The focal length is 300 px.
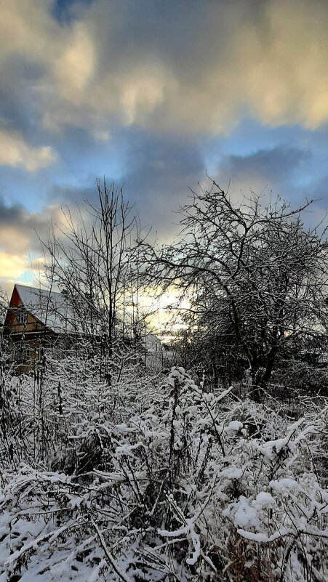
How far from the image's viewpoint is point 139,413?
420 centimetres

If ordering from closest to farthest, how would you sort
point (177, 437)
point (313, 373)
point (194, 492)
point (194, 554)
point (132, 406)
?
point (194, 554)
point (194, 492)
point (177, 437)
point (132, 406)
point (313, 373)

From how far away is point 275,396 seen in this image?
25.5 ft

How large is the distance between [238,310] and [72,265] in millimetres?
4010

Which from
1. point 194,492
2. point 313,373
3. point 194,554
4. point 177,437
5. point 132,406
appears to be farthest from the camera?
point 313,373

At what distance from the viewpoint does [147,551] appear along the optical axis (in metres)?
2.15

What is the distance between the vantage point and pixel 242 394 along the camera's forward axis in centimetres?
648

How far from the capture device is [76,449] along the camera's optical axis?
11.3 feet

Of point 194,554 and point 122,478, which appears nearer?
point 194,554

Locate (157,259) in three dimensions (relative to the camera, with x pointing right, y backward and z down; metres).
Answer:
(-0.15, -6.73, -0.69)

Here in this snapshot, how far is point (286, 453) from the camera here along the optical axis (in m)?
2.07

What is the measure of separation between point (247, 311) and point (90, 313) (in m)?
3.53

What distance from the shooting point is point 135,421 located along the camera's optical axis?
2.98 metres

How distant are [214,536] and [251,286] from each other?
17.0 feet

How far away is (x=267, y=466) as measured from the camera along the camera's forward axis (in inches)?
103

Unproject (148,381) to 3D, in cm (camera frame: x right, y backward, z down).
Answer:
(-30, -564, 168)

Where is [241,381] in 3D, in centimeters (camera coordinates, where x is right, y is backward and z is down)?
(184, -723, 215)

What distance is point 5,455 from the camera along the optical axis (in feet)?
12.0

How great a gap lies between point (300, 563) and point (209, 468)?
0.93 meters

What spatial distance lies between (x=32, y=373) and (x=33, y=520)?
7.31ft

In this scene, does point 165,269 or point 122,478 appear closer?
point 122,478

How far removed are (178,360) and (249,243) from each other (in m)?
4.43
